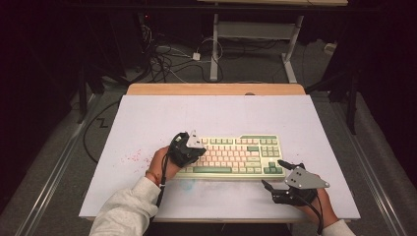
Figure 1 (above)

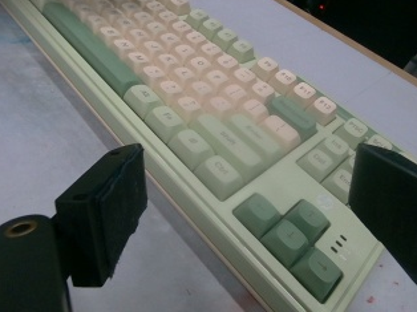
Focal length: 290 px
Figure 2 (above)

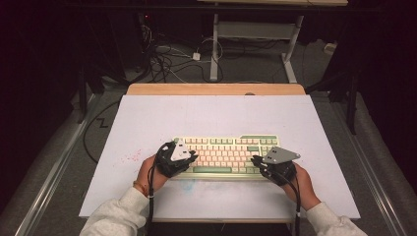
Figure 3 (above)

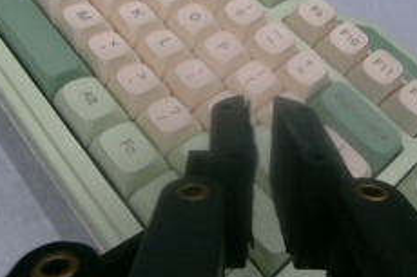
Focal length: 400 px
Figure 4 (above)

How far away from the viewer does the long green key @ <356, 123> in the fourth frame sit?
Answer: approximately 147 mm
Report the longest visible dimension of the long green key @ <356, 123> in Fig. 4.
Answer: approximately 35 mm
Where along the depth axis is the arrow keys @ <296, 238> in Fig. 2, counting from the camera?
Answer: approximately 136 mm
